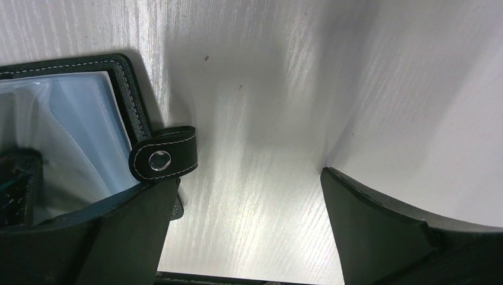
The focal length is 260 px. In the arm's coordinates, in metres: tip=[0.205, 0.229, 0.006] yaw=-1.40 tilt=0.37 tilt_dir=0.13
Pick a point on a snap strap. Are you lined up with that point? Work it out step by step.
Snap strap: pixel (163, 155)
Where the gripper would land: (247, 169)
Error right in the picture ≈ -0.039 m
Error up in the picture ≈ 0.024 m
Picture right, in the arm's axes = (cos(yaw), sin(yaw)) = (cos(-1.40), sin(-1.40)) = (0.170, -0.985)
Picture up, in the arm's axes = (-sin(yaw), cos(yaw)) = (0.985, 0.170)
Move = error right · picture right + error up · picture up = -0.039 · (0.170, -0.985) + 0.024 · (0.985, 0.170) = (0.017, 0.042) m
New position = tip + move = (0.205, 0.229) + (0.017, 0.042) = (0.222, 0.271) m
Distance to move = √(0.017² + 0.042²) = 0.045 m
Lined up (within 0.02 m)? 0.045 ≥ 0.02, so no
